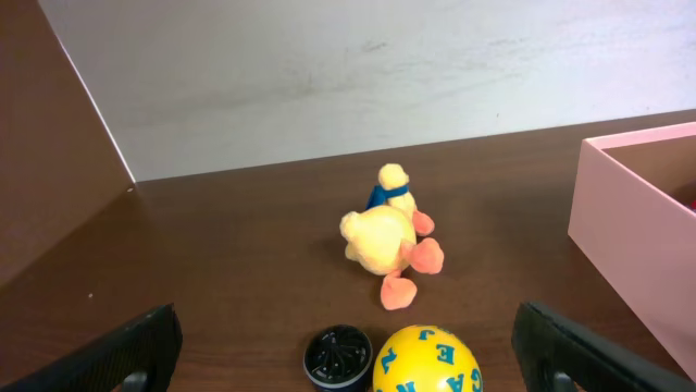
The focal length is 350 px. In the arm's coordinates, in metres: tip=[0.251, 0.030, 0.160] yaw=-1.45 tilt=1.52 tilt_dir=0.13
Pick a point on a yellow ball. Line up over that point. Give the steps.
Yellow ball: at (426, 360)
Spot straight below the gripper: below the picture
Offset right in the picture ≈ 0.026 m
Offset up in the picture ≈ 0.068 m
Picture right, in the arm's axes = (cos(yaw), sin(yaw)) = (cos(-1.45), sin(-1.45)) = (0.121, -0.993)
Picture up, in the arm's axes = (-sin(yaw), cos(yaw)) = (0.993, 0.121)
Move = offset right · picture right + offset up · picture up = 0.026 · (0.121, -0.993) + 0.068 · (0.993, 0.121) = (0.071, -0.018) m
New position = tip + move = (0.251, 0.030) + (0.071, -0.018) = (0.322, 0.012) m
Distance to move = √(0.071² + (-0.018)²) = 0.073 m
Lined up already (within 0.02 m)? 0.073 ≥ 0.02, so no
